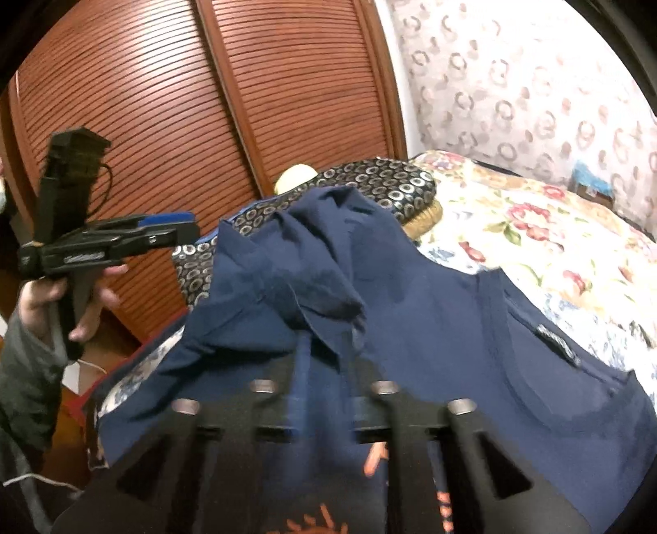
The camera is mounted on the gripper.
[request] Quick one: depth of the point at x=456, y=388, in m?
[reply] roughly 0.160 m
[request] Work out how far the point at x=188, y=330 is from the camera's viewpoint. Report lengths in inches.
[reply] roughly 7.3 in
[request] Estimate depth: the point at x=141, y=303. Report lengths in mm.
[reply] roughly 686 mm
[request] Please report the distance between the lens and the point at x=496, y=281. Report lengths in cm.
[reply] roughly 20.4 cm
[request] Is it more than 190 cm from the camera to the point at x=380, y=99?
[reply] no
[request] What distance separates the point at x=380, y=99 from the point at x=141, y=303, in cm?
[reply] roughly 127.3 cm
